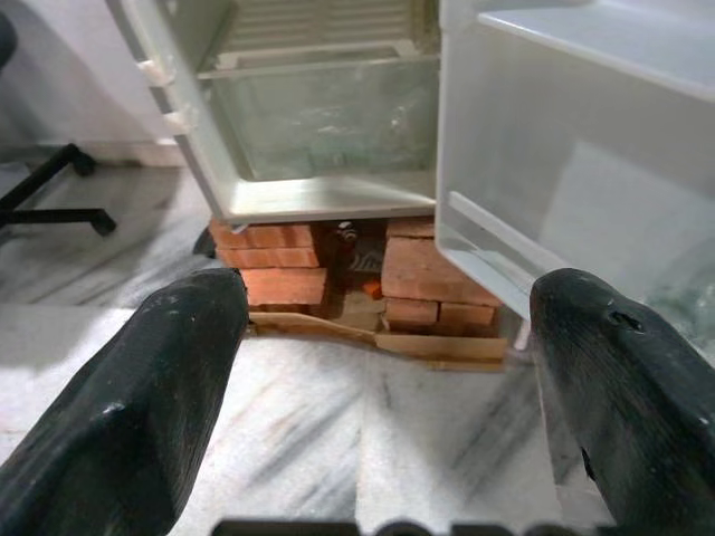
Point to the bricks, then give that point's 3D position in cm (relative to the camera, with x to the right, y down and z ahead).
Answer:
[420, 275], at (10.6, 1.4, 79.0)

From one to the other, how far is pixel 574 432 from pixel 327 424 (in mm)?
802

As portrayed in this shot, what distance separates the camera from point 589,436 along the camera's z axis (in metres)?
0.078

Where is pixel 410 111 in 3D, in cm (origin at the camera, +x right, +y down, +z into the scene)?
(8.7, -26.6, 77.0)

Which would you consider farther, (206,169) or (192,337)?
(206,169)

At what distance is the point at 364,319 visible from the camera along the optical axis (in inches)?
37.26

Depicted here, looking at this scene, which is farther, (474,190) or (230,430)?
(230,430)

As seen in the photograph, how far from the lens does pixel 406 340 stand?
86.1 cm

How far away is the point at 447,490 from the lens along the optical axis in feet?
2.449

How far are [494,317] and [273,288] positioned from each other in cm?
44.8

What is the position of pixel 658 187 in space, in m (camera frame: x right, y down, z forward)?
(0.288, -0.077, 0.432)

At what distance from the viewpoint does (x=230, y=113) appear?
0.786m

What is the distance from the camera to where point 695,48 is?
32.6 centimetres

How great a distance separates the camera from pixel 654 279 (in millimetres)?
480

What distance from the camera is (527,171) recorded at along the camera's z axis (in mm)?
558

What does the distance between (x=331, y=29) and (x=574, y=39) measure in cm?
46.1

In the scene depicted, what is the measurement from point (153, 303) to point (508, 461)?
2.672 feet

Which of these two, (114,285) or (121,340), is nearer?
(121,340)
